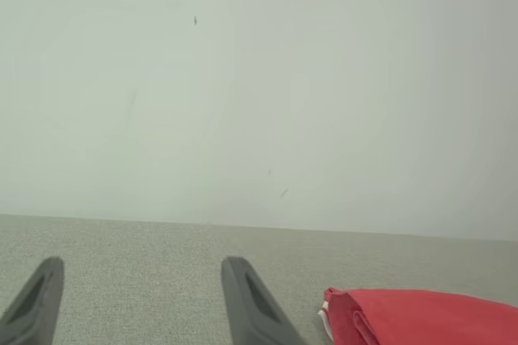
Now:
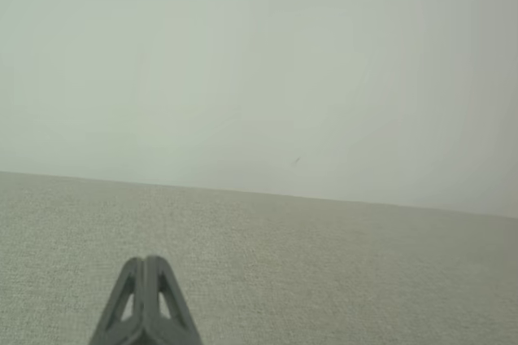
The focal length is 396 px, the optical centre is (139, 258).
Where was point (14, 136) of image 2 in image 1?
[10, 178]
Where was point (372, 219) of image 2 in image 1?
[356, 250]
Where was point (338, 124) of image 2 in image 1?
[320, 157]
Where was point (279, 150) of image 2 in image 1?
[265, 184]
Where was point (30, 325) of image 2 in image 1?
out of view
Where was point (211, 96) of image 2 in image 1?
[197, 136]
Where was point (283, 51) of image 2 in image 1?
[264, 92]
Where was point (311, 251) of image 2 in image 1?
[298, 286]
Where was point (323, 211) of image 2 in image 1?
[309, 244]
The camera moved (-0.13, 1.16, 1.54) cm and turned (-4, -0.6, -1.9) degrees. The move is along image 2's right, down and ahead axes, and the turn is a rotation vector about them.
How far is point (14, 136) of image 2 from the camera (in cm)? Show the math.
Match in image 1: (10, 178)
Lens distortion: small
Without the rotation = (10, 178) rotated by (4, 0.6, 1.9) degrees = (16, 145)
Disparity in y = 145 - 136 = 9 px, too small to triangulate
Estimated depth ≈ 63.0 cm
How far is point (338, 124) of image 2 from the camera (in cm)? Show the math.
Match in image 1: (320, 157)
Lens distortion: small
Without the rotation = (320, 157) rotated by (4, 0.6, 1.9) degrees = (333, 133)
Disparity in y = 133 - 124 = 9 px, too small to triangulate
Estimated depth ≈ 62.2 cm
